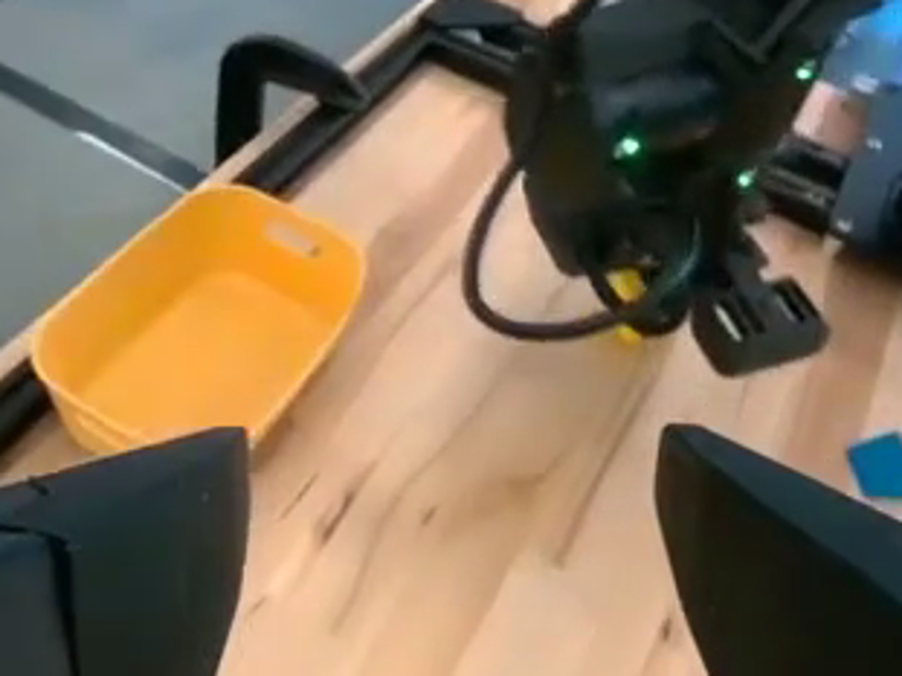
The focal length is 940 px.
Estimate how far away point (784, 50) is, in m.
0.332
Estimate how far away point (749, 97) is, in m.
0.351
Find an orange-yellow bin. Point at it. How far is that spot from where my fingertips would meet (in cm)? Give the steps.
Where the fingertips would meet: at (456, 473), depth ~ 11.0 cm
Orange-yellow bin: at (181, 343), depth ~ 49.1 cm
Forward = object depth - fingertip depth = 49.1 - 11.0 = 38.1 cm
Right of the fingertips ~ -10.8 cm
Down from the fingertips ~ -0.1 cm
Total distance = sqrt(forward**2 + right**2 + down**2) = sqrt(38.1**2 + (-10.8)**2 + (-0.1)**2) = 39.6 cm
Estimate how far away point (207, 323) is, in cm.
50.2
